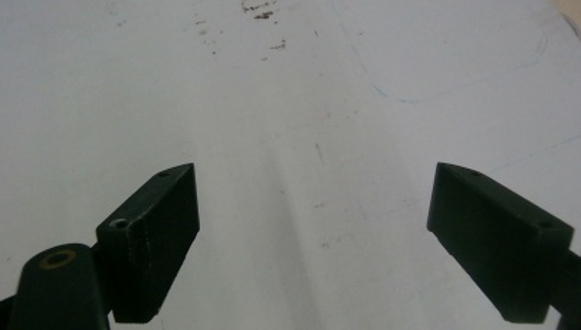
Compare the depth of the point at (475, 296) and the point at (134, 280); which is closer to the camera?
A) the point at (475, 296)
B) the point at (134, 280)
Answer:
B
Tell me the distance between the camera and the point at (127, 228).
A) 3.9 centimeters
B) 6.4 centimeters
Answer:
B
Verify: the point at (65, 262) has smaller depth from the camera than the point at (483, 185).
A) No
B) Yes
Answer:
B
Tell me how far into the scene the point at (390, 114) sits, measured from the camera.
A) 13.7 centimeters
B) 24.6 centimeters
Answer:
B
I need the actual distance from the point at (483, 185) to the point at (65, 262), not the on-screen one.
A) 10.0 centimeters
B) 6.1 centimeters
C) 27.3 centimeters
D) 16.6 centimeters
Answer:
A
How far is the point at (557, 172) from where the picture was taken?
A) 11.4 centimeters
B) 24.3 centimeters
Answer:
B
